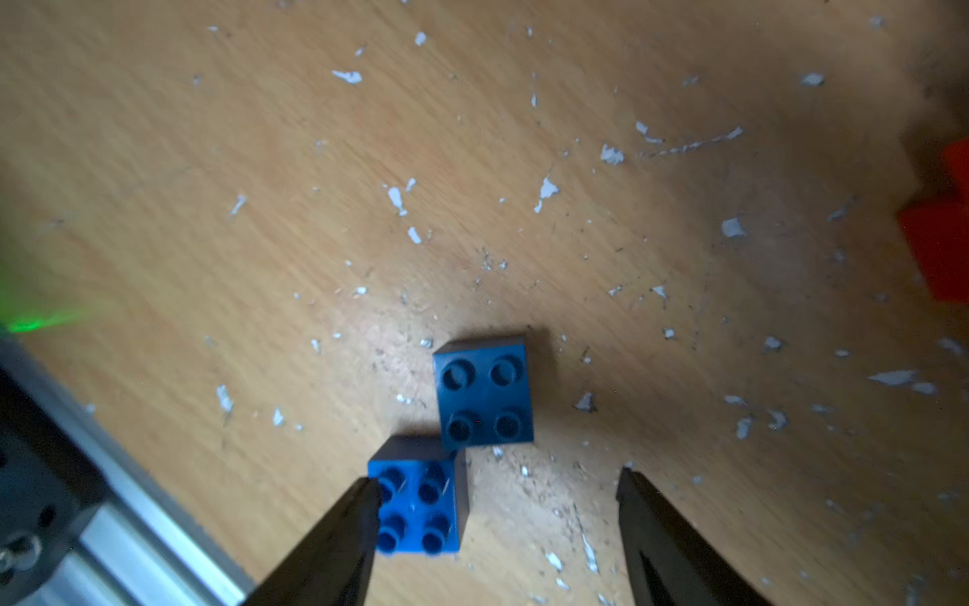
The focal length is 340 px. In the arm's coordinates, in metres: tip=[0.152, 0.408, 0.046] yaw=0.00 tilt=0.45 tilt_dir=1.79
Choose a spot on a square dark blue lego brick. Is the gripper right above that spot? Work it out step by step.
Square dark blue lego brick: pixel (422, 472)
Spot straight below the gripper: (500, 436)
Offset right in the image ~ -0.026 m
Offset up in the image ~ -0.006 m
Image right, in the arm's axes = (cos(yaw), sin(yaw)) = (cos(0.00), sin(0.00)) = (1.000, 0.000)
Image up, in the arm's axes = (-sin(yaw), cos(yaw)) = (0.000, 1.000)
Move = offset right * image right + offset up * image up = -0.026 * (1.000, 0.000) + (-0.006) * (0.000, 1.000) = (-0.026, -0.006) m
Goal = tip + move = (0.152, 0.408) + (-0.026, -0.006) = (0.126, 0.402) m
Length of the move = sqrt((-0.026)**2 + (-0.006)**2) = 0.027 m
Lined up (within 0.02 m)? 0.027 >= 0.02, so no
